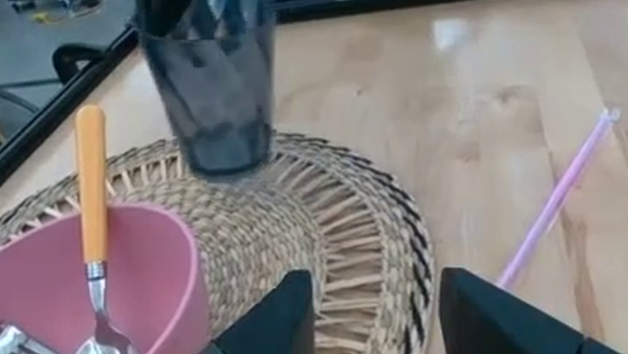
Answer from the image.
[request] How far does the camera sit from the point at (433, 88), in cm? No need to be exact. Leave out the unit.
[reply] 50
[request] How far back from the lens is the point at (163, 251), in cm? No need to be exact. Leave out the unit.
[reply] 31
[request] depth from camera for the point at (245, 204)
(in cm) No need to be exact. Leave out the unit.
[reply] 42
[request] Of the two, the point at (397, 192) and the point at (323, 139), which is closest to the camera?
[reply] point at (397, 192)
[request] Q: distance between the point at (245, 204) and the point at (323, 139), in cm? No need to be exact. Leave out the unit.
[reply] 10
[request] Is the gap between the camera and the point at (456, 156) smaller than 70 cm? Yes or no?
[reply] yes
